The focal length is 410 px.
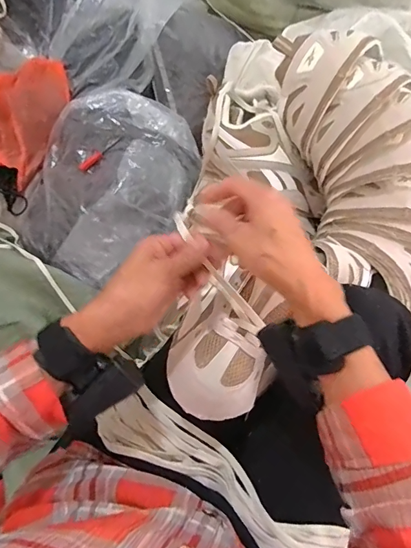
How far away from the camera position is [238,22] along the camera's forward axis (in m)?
0.930

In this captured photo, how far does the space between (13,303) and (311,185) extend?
1.672ft

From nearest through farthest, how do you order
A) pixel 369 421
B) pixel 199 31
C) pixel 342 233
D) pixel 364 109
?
pixel 369 421
pixel 364 109
pixel 342 233
pixel 199 31

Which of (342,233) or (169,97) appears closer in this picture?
(342,233)

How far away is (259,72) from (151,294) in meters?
0.567

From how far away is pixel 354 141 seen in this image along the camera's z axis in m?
0.484

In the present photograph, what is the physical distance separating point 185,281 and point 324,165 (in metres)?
0.244

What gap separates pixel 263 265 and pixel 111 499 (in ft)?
0.836

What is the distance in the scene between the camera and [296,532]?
1.204 feet

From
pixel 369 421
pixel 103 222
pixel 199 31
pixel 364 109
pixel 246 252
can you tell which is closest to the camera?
pixel 369 421

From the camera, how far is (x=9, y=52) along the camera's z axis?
88.8cm

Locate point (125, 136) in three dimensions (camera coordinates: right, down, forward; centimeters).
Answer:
(-14.9, -25.7, 77.5)

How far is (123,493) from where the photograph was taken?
1.217ft

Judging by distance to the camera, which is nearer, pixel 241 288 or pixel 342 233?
pixel 241 288

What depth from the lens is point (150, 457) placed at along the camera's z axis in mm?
407

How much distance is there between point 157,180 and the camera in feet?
2.423

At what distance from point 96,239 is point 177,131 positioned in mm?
269

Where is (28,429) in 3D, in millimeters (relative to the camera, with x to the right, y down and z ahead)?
(-151, 133, 353)

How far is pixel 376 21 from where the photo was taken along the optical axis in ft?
2.487

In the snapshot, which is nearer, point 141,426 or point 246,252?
point 246,252

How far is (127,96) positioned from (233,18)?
13.46 inches

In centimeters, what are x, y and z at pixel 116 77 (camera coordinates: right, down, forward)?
(-18.4, -40.8, 86.1)

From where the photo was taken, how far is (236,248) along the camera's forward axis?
31.9cm
